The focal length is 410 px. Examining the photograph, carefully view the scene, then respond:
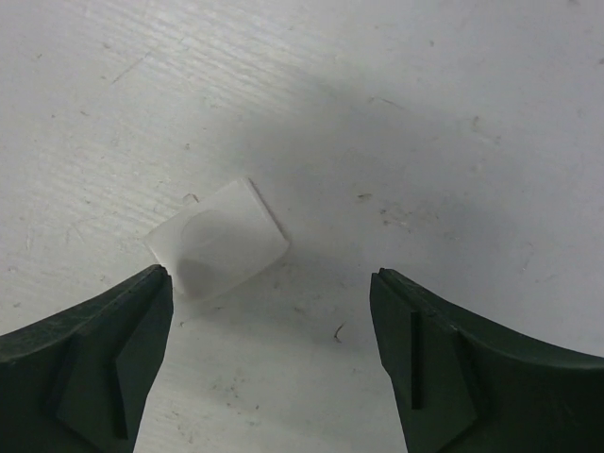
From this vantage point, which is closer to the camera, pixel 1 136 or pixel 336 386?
pixel 1 136

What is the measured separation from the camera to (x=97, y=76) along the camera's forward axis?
0.14 meters

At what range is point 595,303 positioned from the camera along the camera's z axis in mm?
173

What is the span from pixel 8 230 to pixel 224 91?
0.343 feet

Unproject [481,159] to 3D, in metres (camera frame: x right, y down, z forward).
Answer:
(0.067, -0.025, 0.157)

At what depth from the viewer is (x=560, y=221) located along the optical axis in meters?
0.16

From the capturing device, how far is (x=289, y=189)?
0.16 m

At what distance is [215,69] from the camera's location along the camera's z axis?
0.477 feet

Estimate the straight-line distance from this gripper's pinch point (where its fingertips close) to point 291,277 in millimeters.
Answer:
19

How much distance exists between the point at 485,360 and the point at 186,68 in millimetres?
131

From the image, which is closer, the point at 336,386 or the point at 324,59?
the point at 324,59

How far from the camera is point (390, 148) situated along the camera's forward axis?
0.15m

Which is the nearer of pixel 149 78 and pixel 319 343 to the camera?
pixel 149 78

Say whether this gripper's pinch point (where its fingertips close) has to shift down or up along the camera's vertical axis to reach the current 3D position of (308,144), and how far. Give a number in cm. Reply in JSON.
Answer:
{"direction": "up", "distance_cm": 4.8}

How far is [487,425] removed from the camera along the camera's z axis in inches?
2.93

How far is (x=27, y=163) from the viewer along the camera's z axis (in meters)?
0.15

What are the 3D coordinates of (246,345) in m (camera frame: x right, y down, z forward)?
(-0.024, 0.051, 0.174)

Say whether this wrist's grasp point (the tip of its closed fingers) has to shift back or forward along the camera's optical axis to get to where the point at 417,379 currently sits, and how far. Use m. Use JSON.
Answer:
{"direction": "back", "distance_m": 0.040}

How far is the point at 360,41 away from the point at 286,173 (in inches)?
2.10

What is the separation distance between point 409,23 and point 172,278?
0.13 metres

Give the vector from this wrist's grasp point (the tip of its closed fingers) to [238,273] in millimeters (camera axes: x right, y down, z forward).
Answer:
(-14, 1, 16)

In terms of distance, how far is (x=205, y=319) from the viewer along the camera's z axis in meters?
0.17

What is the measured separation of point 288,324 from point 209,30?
0.12 metres

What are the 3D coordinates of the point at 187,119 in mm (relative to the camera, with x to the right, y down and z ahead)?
(-43, -40, 150)

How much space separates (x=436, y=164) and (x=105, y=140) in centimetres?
12.5
